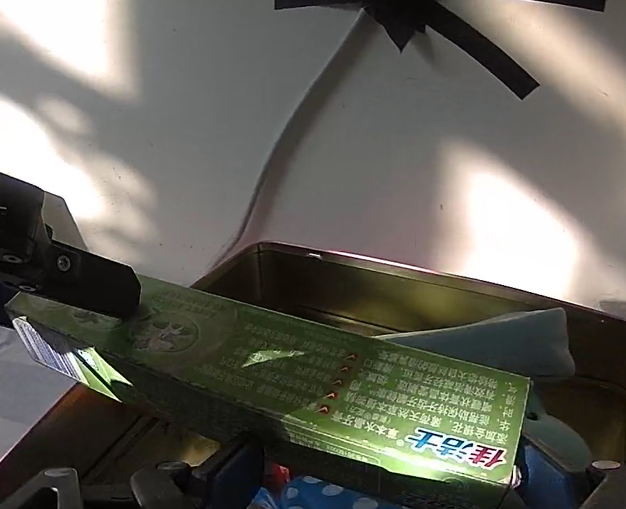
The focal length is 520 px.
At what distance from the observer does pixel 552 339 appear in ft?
0.836

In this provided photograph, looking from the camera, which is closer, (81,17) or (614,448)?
(614,448)

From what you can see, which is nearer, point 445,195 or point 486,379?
point 486,379

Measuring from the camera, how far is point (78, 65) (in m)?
0.385

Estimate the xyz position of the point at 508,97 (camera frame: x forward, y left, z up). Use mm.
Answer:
(355, -140, 120)

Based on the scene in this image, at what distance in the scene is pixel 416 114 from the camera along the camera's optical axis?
1.226 ft

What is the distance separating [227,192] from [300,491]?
0.880 ft

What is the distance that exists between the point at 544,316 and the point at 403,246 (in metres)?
0.181

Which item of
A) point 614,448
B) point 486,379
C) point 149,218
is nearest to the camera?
point 486,379

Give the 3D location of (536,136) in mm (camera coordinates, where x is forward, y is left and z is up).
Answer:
(366, -167, 94)

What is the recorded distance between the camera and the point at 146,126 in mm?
407

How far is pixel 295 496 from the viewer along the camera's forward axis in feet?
0.720

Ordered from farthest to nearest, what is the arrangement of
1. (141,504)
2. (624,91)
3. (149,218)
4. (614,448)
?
(149,218), (624,91), (614,448), (141,504)

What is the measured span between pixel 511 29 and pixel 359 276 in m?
0.213

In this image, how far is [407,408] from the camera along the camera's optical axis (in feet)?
0.396

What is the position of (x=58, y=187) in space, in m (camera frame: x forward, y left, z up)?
(0.447, 0.240, 0.068)

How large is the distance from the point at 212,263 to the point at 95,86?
0.190m

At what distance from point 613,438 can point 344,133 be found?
0.290m

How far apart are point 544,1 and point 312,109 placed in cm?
18.8

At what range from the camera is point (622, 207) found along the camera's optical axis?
381 mm

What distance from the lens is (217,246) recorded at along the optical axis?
0.456m

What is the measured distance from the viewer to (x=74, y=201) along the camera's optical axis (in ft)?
1.484

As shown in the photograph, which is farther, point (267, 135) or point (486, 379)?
point (267, 135)
